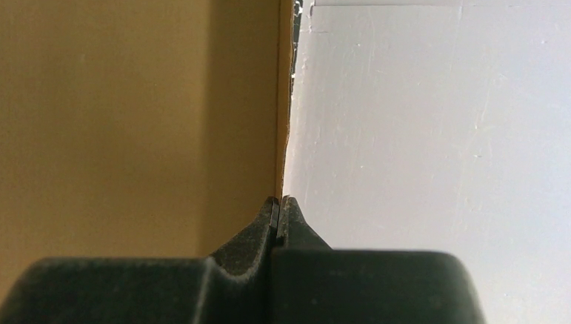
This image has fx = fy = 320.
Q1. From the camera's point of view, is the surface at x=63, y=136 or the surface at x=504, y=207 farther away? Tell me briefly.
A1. I'd go with the surface at x=504, y=207.

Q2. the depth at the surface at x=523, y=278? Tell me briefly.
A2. 42.2 centimetres from the camera.

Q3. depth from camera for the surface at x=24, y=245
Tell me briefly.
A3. Close to 19.4 centimetres.

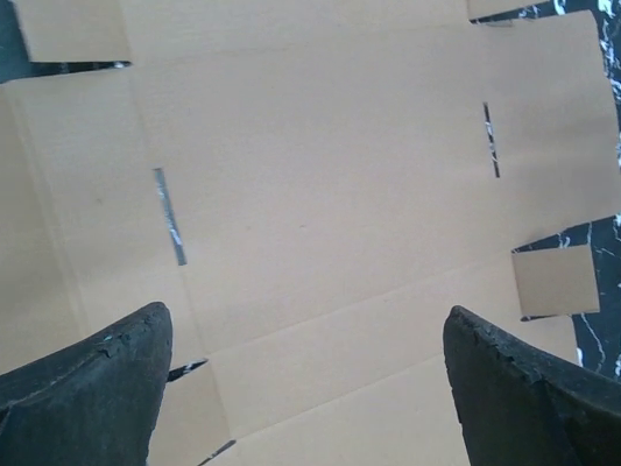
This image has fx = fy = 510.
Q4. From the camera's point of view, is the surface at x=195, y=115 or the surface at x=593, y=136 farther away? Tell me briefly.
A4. I'd go with the surface at x=593, y=136.

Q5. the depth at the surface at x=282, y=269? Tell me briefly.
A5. 33.2 centimetres from the camera.

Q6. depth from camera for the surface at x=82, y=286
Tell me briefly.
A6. Close to 28.5 centimetres.

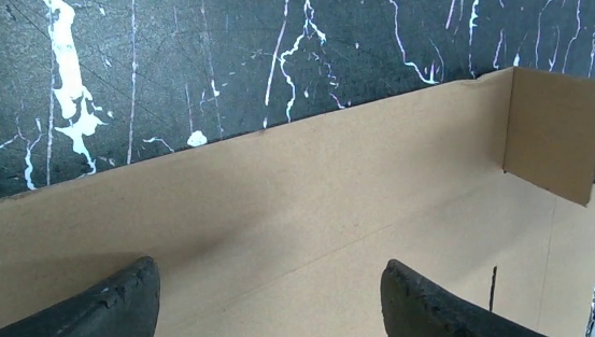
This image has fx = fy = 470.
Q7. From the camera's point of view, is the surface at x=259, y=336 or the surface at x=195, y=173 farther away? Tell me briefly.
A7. I'd go with the surface at x=259, y=336.

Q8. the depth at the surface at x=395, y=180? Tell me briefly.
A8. 21.2 centimetres from the camera.

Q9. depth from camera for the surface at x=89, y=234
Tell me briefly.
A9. Close to 13.2 centimetres.

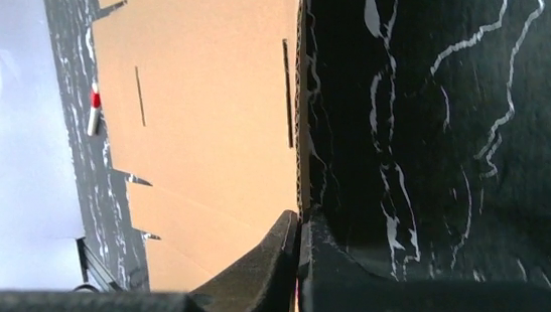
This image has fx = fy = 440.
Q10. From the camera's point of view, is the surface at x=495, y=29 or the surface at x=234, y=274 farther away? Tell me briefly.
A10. I'd go with the surface at x=495, y=29.

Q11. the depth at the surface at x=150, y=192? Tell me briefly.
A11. 48.4 centimetres from the camera.

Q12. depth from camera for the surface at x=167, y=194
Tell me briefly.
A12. Close to 44.3 centimetres.

